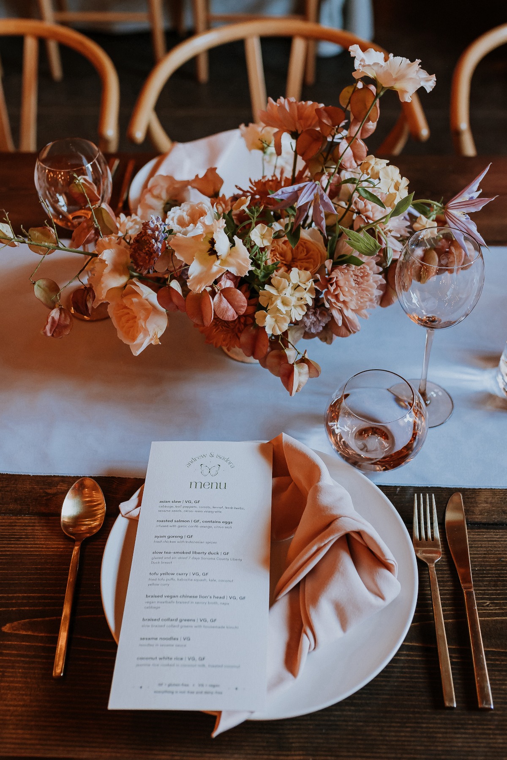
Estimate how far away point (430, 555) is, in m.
0.653
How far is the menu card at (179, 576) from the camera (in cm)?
60.5
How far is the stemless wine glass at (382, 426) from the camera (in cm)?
73.8
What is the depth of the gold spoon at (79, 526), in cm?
71.7
